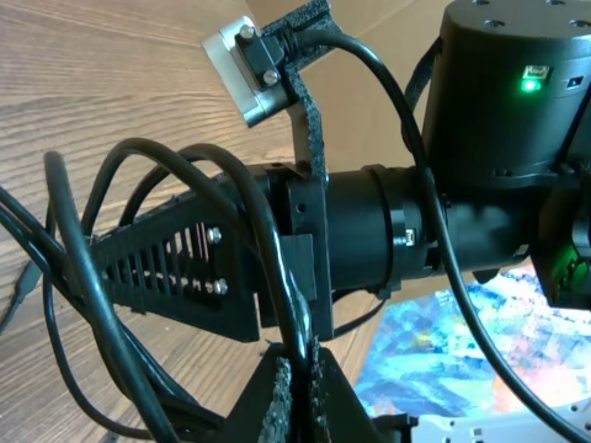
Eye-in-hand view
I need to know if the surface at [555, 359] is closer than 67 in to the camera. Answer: Yes
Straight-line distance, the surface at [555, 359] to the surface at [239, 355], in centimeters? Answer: ~75.3 cm
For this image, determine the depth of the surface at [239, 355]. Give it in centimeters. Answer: 48.7 cm or so.
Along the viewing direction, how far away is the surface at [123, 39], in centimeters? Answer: It's about 52.1 cm away.
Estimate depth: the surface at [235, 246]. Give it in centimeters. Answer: About 15.3 cm.
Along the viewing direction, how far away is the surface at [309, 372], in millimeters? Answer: That's 84 mm.
